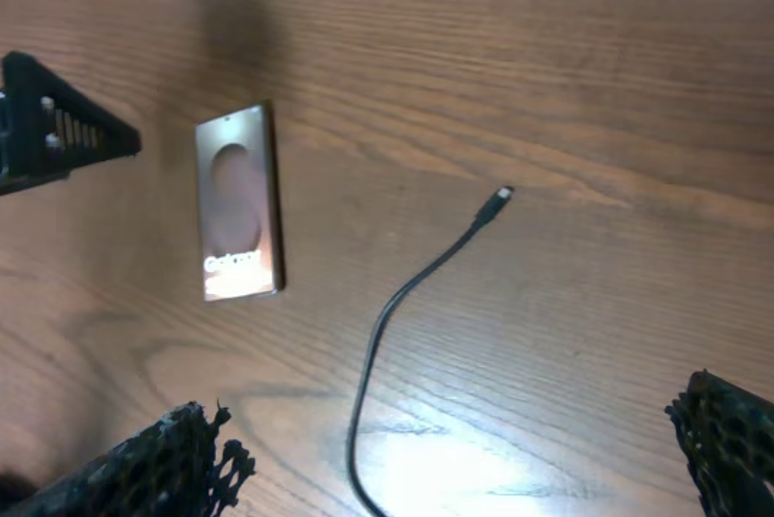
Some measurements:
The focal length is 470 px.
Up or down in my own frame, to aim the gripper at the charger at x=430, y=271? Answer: Down
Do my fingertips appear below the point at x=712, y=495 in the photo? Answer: No
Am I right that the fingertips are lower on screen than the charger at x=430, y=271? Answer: Yes
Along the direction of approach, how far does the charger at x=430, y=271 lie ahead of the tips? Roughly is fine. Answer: About 23 centimetres
